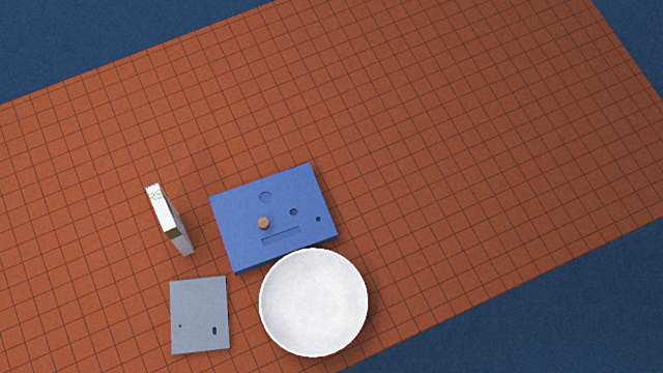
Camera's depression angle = 70°
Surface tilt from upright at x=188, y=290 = 90°
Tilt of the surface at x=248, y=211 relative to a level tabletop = 0°
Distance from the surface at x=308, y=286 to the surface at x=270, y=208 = 14 centimetres
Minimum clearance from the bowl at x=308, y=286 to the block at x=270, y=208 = 1 centimetre
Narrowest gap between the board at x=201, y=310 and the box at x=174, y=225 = 4 centimetres
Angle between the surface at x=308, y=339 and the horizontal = 34°
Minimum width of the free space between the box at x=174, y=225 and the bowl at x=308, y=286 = 13 centimetres
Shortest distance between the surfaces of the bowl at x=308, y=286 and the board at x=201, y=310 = 6 centimetres
